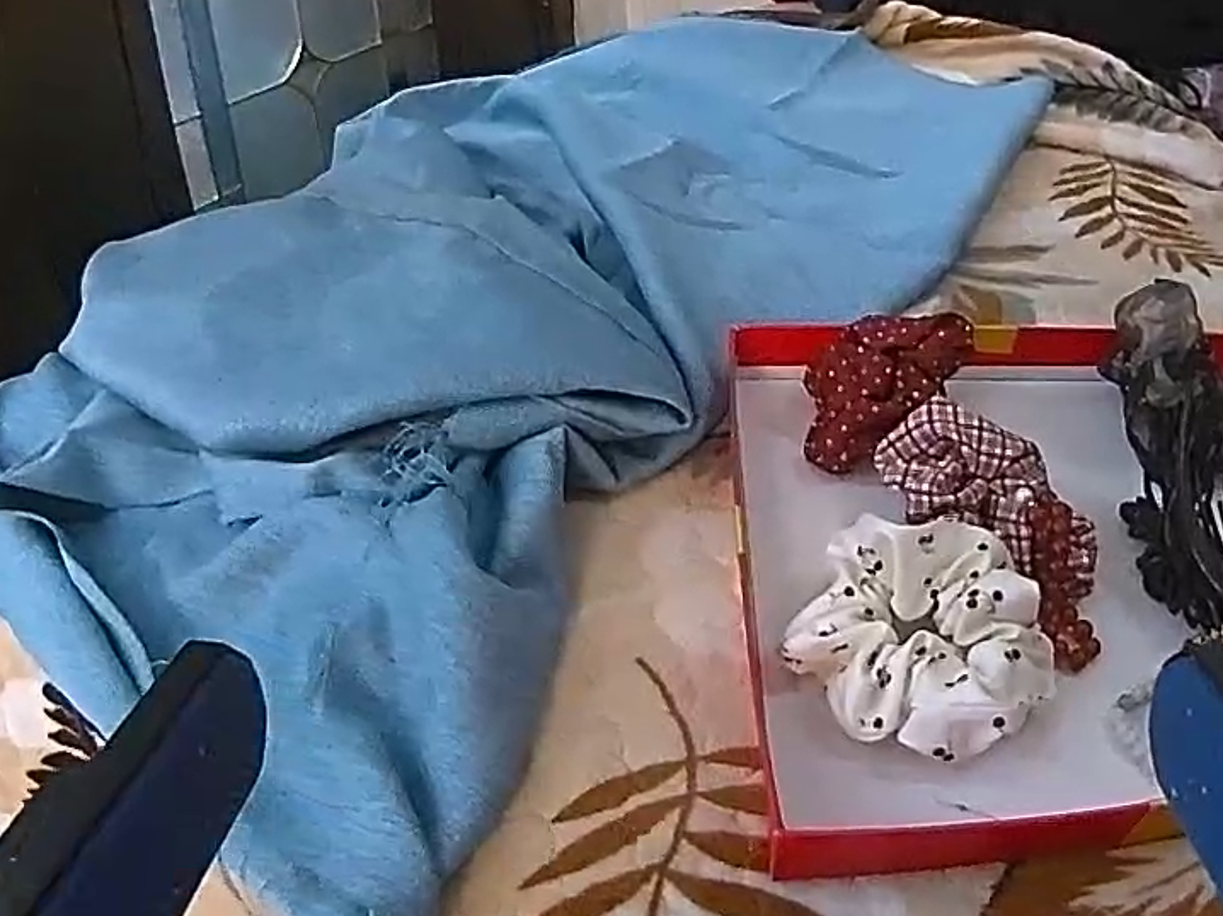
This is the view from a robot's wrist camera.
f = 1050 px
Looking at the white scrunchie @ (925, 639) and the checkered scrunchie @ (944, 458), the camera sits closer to the white scrunchie.
